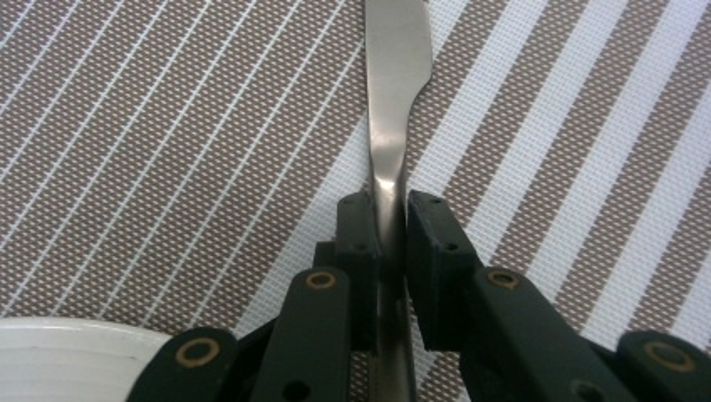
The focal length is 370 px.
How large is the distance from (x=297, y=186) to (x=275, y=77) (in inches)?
1.41

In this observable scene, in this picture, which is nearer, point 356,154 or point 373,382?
point 373,382

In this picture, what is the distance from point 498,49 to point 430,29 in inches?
0.96

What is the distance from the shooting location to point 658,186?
4.44 inches

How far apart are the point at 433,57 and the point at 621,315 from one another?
0.318ft

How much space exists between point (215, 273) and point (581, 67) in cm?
13.2

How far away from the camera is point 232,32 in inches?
4.63

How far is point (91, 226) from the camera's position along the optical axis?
112 millimetres

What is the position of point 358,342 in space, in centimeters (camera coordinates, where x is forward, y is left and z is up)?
(7.5, -0.1, -2.9)

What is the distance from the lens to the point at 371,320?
0.075 meters

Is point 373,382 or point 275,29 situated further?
point 275,29

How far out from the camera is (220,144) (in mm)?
114

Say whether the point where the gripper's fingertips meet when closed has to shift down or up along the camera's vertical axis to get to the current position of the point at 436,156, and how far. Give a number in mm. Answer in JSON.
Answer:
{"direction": "up", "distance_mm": 20}

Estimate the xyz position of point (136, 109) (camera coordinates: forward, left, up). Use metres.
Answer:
(0.115, 0.070, 0.029)

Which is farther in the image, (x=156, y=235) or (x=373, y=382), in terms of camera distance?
(x=156, y=235)

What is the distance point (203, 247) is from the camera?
0.365 ft

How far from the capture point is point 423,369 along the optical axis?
0.091 metres

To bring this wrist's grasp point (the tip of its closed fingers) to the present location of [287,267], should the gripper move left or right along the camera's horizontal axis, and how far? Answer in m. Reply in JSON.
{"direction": "left", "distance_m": 0.029}

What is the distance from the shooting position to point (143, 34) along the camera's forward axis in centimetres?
11.8

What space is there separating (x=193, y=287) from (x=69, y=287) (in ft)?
0.125

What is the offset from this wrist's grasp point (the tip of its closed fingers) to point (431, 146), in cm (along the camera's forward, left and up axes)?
(0.2, -1.5, 2.3)

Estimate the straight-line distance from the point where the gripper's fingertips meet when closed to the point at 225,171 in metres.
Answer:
0.052

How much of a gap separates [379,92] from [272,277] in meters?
0.062

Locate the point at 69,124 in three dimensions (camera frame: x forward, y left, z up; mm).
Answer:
(115, 91, 24)

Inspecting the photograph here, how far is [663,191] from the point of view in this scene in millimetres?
113
